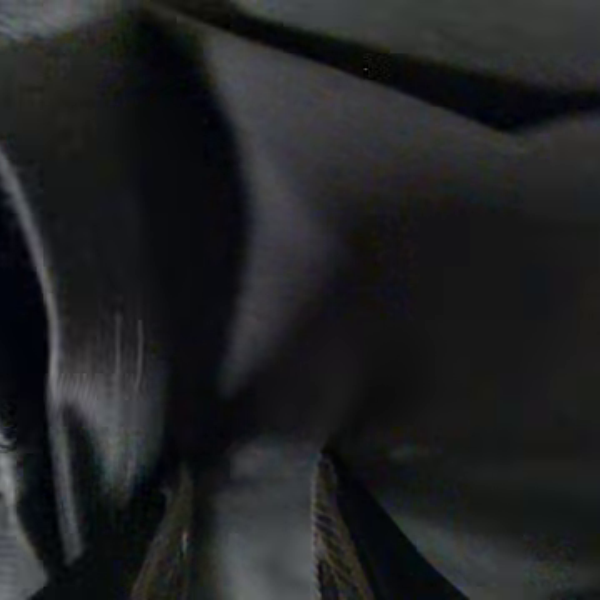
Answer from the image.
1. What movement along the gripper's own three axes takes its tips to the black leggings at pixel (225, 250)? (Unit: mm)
Move 4 mm left, 40 mm up and 16 mm forward.
